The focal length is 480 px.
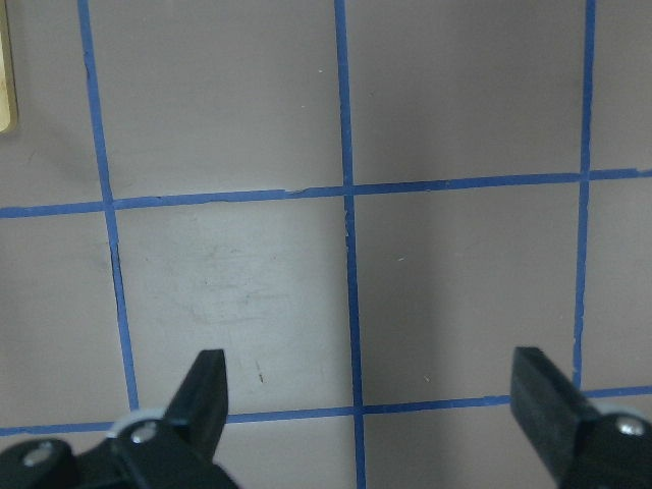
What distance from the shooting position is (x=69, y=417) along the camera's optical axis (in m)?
0.508

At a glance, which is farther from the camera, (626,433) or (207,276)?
(207,276)

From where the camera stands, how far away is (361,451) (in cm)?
52.4

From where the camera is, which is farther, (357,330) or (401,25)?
(357,330)

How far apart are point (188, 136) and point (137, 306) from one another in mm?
182

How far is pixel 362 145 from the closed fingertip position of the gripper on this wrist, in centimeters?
33.9

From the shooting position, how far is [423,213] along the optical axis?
482 millimetres

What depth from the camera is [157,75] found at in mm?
454

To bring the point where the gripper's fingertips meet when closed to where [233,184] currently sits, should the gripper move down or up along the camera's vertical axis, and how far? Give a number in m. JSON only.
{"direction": "up", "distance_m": 0.096}

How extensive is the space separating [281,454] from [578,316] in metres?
0.352

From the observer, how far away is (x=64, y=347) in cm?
49.6

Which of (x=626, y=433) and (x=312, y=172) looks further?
(x=312, y=172)

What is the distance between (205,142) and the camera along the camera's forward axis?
465mm

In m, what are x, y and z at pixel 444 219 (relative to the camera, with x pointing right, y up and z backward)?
(0.112, 0.024, -0.484)

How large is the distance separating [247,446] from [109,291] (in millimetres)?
221

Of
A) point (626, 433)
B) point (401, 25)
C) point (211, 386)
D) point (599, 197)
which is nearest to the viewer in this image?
point (626, 433)

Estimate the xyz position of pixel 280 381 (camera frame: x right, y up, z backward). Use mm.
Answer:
(-57, -148, -508)

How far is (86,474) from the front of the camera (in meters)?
0.096

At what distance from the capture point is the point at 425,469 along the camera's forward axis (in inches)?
20.87

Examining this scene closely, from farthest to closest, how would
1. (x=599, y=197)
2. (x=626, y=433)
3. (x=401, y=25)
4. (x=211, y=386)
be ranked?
(x=599, y=197) > (x=401, y=25) > (x=211, y=386) > (x=626, y=433)

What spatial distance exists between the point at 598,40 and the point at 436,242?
249mm

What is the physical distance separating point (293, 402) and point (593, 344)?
32.8 cm

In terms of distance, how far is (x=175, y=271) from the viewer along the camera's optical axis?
0.486 m

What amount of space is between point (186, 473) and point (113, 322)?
46.2cm

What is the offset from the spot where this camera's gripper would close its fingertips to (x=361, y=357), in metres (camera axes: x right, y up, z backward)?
(0.017, -0.082, -0.347)

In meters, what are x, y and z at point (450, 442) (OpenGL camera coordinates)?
(0.129, -0.220, -0.525)

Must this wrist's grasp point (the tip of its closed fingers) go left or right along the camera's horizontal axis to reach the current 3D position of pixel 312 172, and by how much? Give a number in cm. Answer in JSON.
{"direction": "left", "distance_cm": 3.3}
